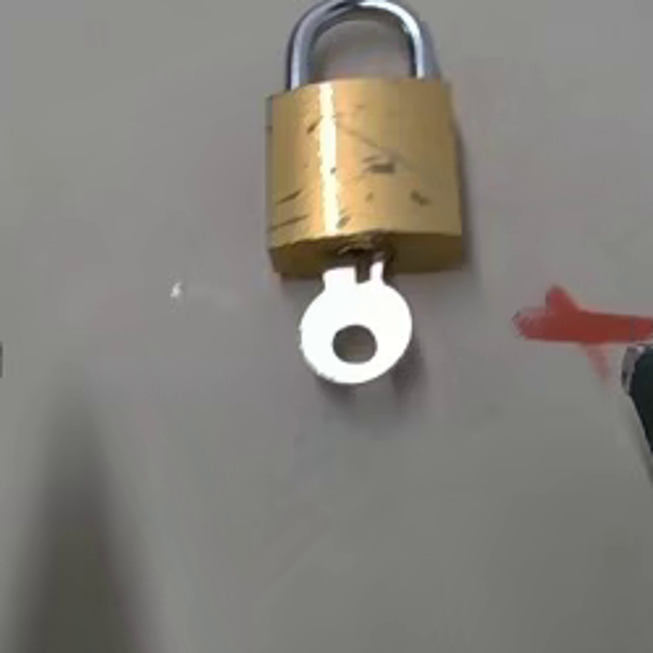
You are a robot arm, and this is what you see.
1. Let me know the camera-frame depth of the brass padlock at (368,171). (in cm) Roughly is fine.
12cm
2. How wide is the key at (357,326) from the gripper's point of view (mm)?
13mm
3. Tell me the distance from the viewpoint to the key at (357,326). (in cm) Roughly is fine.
12cm
